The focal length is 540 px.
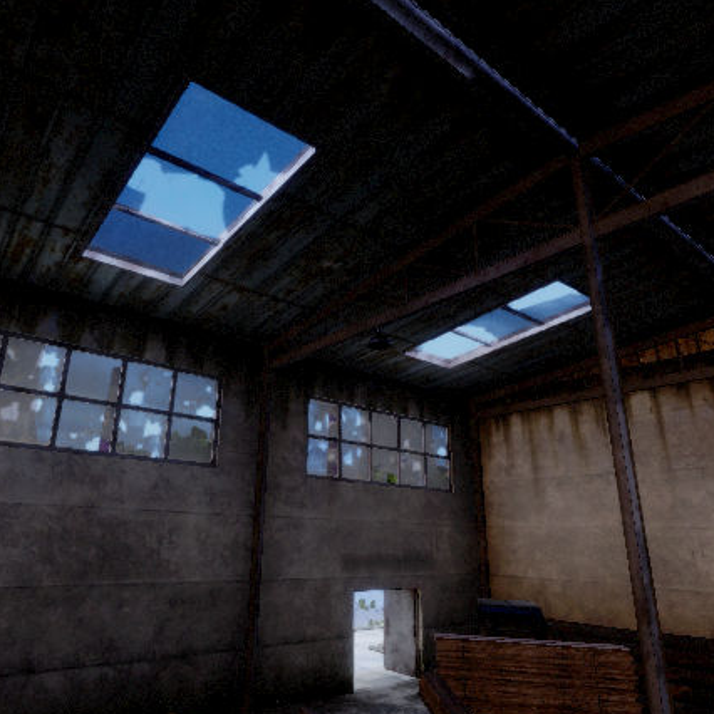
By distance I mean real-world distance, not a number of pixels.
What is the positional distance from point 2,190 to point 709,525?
15409mm

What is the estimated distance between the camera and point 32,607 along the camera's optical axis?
28.4 ft

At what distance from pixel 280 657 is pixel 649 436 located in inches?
407

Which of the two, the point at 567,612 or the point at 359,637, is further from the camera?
the point at 359,637

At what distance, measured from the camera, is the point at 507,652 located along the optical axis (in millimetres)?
7965

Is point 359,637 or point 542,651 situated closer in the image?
point 542,651

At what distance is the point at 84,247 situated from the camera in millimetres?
8866

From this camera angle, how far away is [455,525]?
16259mm

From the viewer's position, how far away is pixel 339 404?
14421 mm

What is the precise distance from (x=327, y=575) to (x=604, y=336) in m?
8.97

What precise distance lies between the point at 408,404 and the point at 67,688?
1065 cm

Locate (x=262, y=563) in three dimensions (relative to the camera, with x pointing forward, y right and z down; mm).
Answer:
(11720, -2138, 4582)

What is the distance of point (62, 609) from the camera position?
896 cm

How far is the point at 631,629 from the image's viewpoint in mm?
13384

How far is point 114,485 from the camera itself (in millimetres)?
10011

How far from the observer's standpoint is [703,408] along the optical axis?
13308mm

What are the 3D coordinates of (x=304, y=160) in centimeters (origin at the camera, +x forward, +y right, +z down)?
(755, -78, -278)

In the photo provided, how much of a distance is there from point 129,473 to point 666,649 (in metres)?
11.3

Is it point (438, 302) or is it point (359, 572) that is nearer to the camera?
point (438, 302)

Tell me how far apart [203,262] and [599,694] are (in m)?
9.08

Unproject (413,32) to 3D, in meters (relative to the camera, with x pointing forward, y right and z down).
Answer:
(5.69, 0.56, -3.40)

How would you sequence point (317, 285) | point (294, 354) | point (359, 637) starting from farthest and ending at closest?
point (359, 637)
point (294, 354)
point (317, 285)

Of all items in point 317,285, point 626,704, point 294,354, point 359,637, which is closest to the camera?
point 626,704
